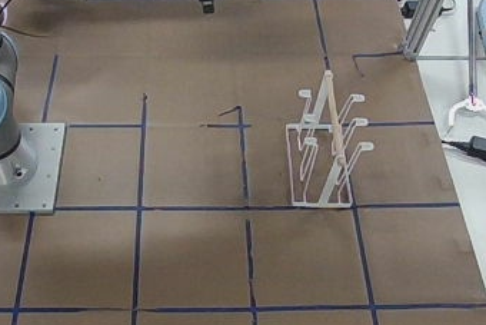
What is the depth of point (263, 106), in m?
1.33
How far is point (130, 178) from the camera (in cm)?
122.5
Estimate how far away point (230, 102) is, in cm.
134.0
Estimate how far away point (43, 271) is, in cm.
111.3
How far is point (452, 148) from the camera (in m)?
1.35
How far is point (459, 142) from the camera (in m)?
1.35
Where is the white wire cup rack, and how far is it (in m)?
(315, 181), 1.202 m
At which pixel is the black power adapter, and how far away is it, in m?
(480, 146), 1.337 m
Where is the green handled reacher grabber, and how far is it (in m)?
(472, 102), 1.404 m
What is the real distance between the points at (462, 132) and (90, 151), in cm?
96.6
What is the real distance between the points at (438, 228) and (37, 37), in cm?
114.4
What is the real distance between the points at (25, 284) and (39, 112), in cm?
47.1
